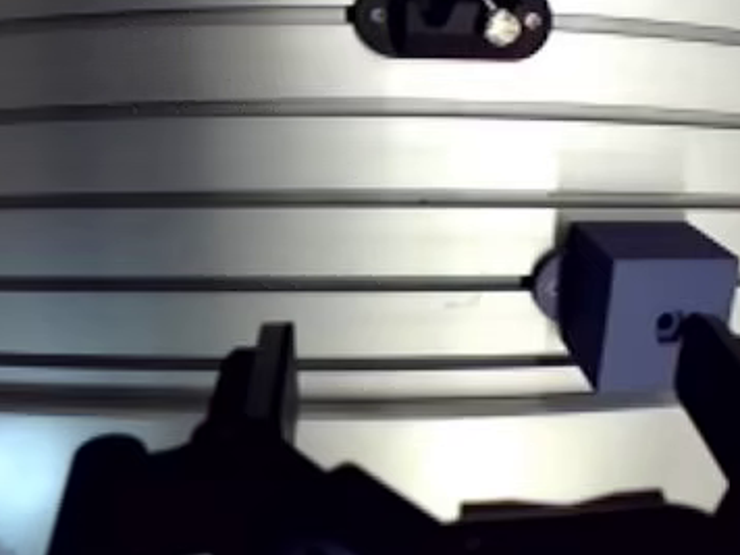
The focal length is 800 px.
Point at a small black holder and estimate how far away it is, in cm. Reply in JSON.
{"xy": [447, 13], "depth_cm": 39.1}
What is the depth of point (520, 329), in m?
0.465
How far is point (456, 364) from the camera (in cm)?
47.5
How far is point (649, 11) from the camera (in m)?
0.411
